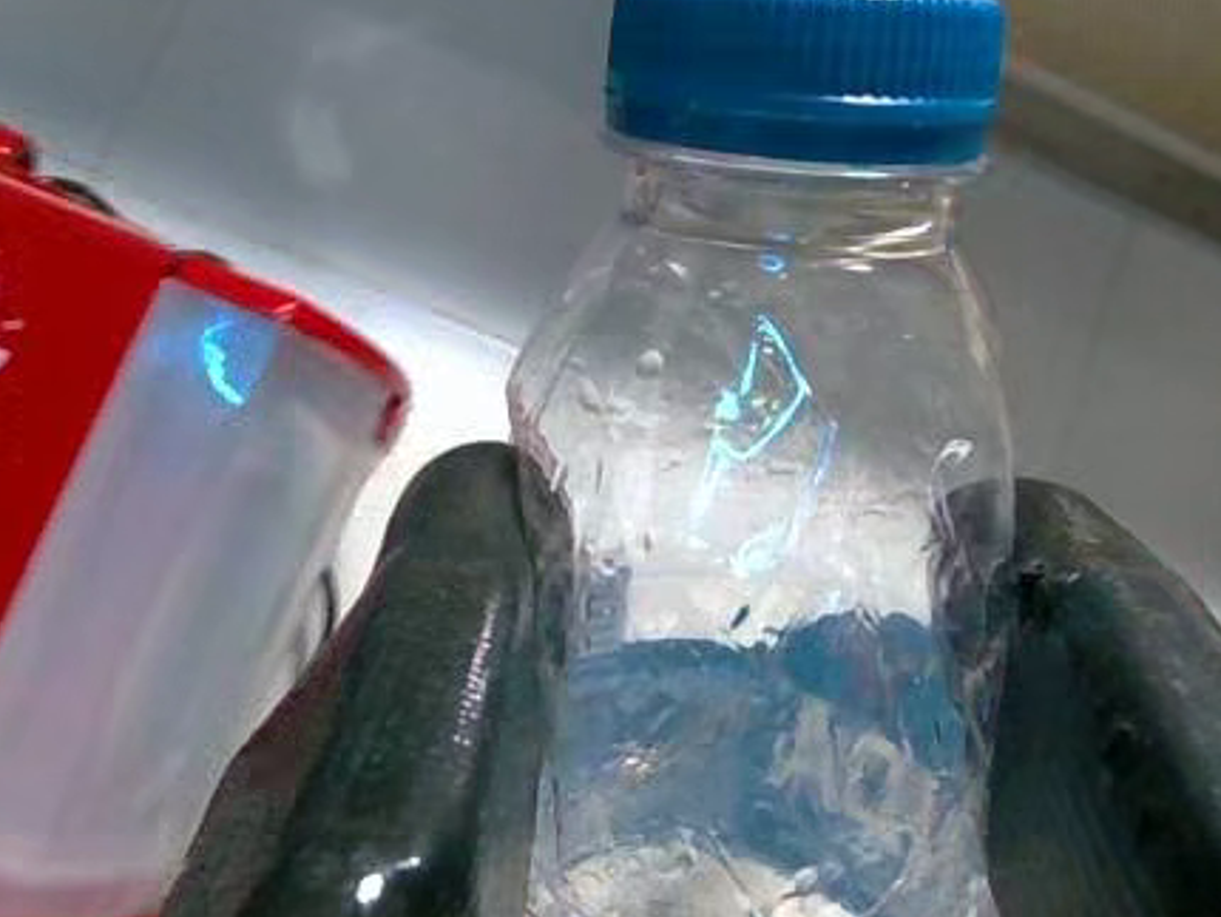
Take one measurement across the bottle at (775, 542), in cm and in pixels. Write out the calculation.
True span: about 3.3 cm
Edge pixels: (570, 537), (1008, 549)
Span in pixels = sqrt((1008 - 570)^2 + (549 - 537)^2) = 438 px
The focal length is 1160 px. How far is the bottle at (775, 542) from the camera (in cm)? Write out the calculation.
Distance from the camera = focal length * true span / span in pixels = 1160 * 3.3 / 438 = 8.7 cm
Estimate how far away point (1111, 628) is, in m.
0.072
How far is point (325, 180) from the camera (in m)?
0.628
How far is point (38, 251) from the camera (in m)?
0.383
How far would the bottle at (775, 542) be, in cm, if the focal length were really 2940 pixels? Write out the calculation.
Distance from the camera = focal length * true span / span in pixels = 2940 * 3.3 / 438 = 22.2 cm
